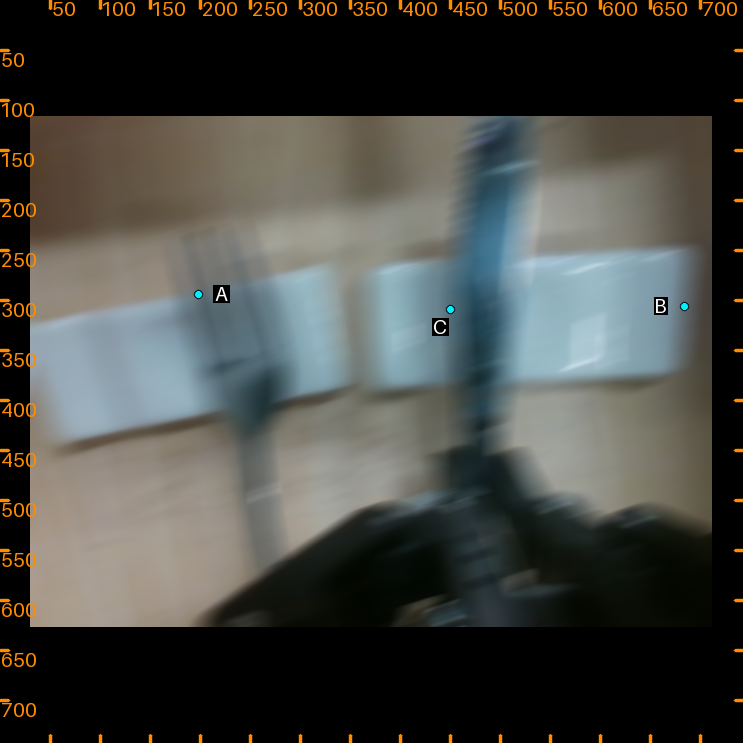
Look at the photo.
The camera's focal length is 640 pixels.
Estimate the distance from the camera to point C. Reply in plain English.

The image puts point C at a depth of 22.6 cm.

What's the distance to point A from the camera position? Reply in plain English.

Looking through the camera, point A is about 22.1 cm away.

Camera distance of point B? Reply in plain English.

Point B appears at a camera distance of 22.3 cm.

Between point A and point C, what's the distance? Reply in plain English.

Measured in 3D, the distance from point A to point C is 8.7 cm.

